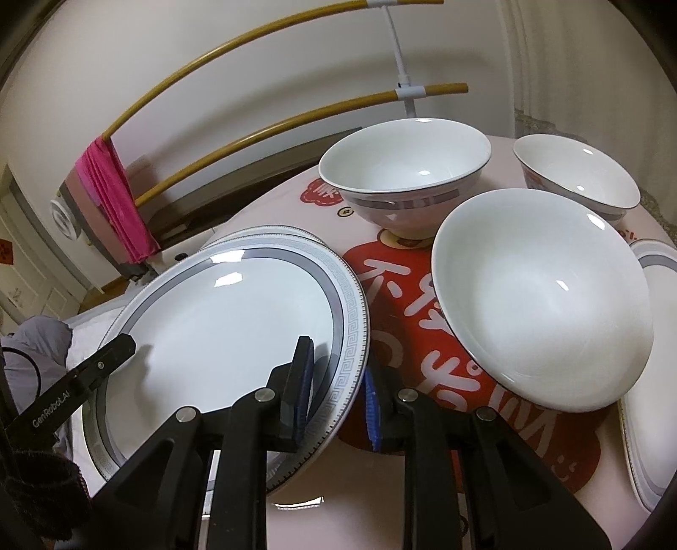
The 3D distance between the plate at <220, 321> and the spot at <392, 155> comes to 20.4 centimeters.
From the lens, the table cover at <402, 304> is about 16.8 centimeters away.
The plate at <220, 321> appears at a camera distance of 17.8 centimeters.
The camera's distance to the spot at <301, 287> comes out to 16.5 centimeters.
